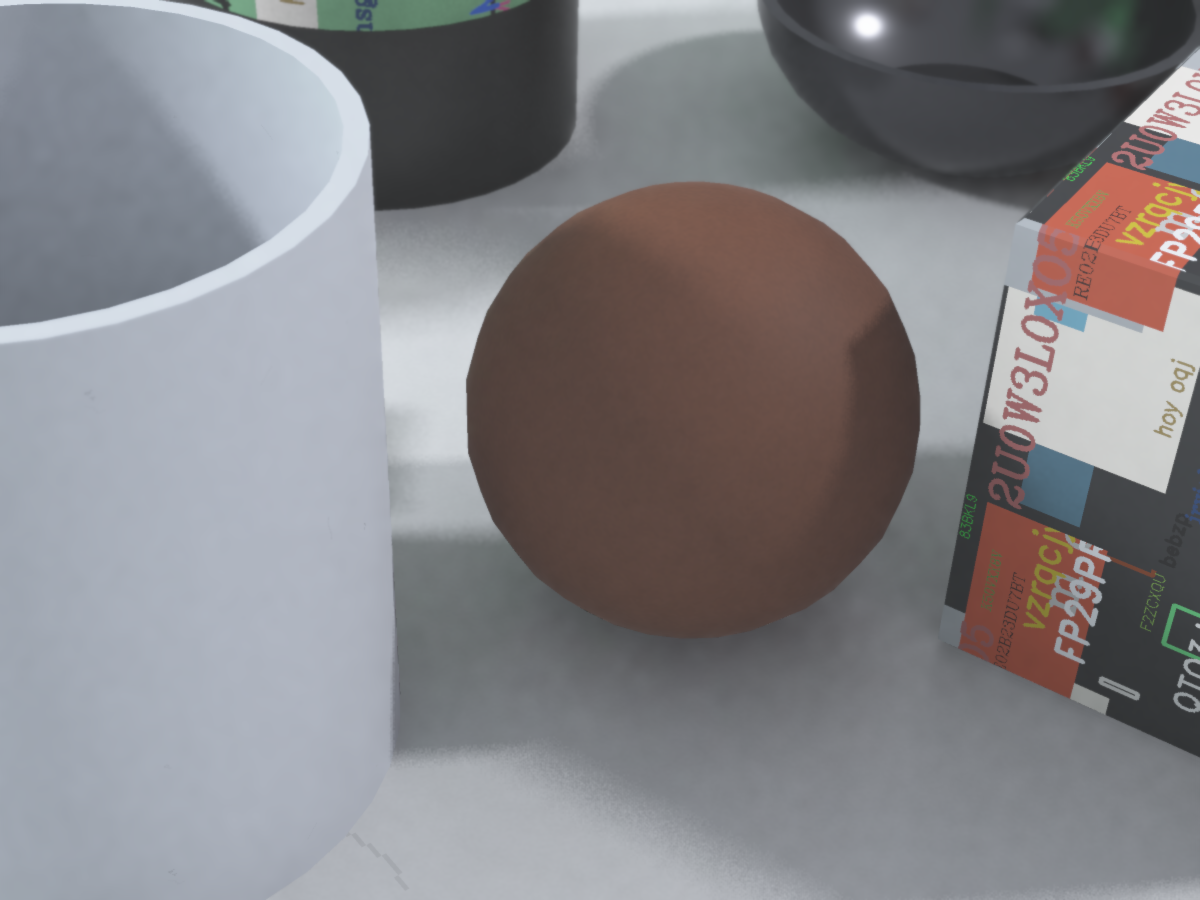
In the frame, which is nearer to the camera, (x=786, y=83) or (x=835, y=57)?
(x=835, y=57)

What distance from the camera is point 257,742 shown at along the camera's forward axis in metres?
0.225

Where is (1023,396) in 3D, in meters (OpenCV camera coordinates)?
(0.058, -0.007, 0.251)

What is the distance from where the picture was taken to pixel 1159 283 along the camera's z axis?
9.09 inches

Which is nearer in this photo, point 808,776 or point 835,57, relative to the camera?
point 808,776

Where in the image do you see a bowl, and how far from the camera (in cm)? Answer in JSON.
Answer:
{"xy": [978, 53], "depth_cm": 43.7}

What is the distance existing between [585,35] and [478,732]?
235mm

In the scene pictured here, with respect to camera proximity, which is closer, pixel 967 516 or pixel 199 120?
pixel 199 120

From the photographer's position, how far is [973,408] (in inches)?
13.10

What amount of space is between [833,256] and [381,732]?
0.296 feet

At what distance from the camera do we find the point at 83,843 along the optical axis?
0.726ft

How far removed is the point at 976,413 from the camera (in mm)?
332

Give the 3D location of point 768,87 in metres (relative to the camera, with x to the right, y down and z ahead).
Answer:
(0.039, -0.085, 0.433)

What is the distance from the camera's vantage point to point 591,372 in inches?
9.59

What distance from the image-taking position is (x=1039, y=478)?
0.257 metres

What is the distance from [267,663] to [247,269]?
0.174 feet

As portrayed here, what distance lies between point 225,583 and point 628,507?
5.9 cm

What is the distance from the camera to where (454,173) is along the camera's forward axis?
38.2 centimetres
